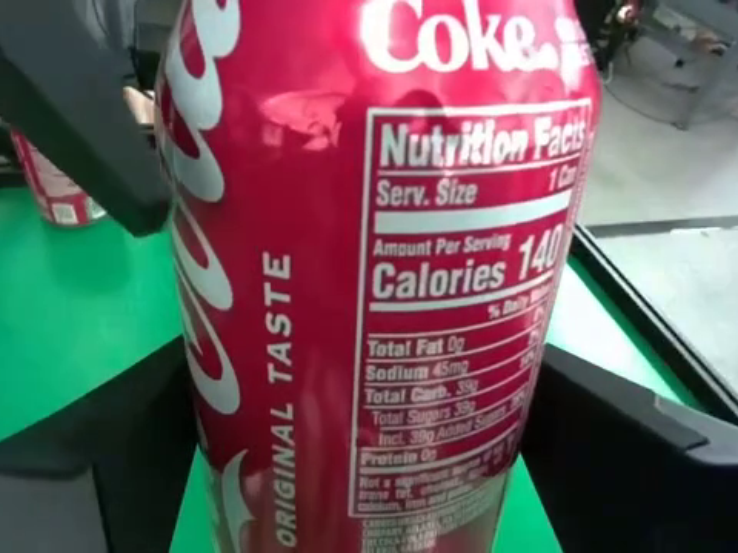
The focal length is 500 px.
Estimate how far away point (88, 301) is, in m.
0.386
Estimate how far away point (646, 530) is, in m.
0.067
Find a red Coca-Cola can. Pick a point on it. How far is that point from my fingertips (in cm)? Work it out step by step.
Where the fingertips would meet: pixel (365, 358), depth ≈ 10.9 cm
Red Coca-Cola can: pixel (375, 128), depth ≈ 5.4 cm
Forward = object depth − fingertip depth = 5.4 − 10.9 = -5.5 cm
Right of the fingertips ≈ -0.4 cm
Down from the fingertips ≈ -3.4 cm
Distance = √(forward² + right² + down²) = √((-5.5)² + (-0.4)² + (-3.4)²) = 6.5 cm
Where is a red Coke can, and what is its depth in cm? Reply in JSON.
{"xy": [68, 208], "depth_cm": 41.4}
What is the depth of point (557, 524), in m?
0.086
